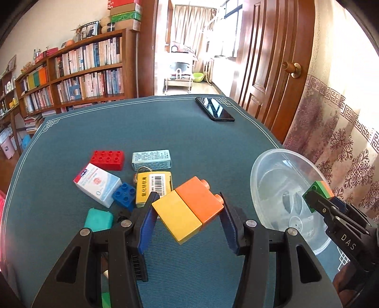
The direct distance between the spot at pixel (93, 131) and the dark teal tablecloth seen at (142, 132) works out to 142 millimeters.
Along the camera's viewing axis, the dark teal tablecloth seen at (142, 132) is 324 millimeters out.
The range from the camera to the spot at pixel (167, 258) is 150 millimeters.
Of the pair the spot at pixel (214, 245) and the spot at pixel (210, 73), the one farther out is the spot at pixel (210, 73).
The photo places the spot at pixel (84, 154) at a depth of 258 millimeters.
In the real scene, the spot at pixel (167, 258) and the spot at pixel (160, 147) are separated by 207 millimeters, point to point.
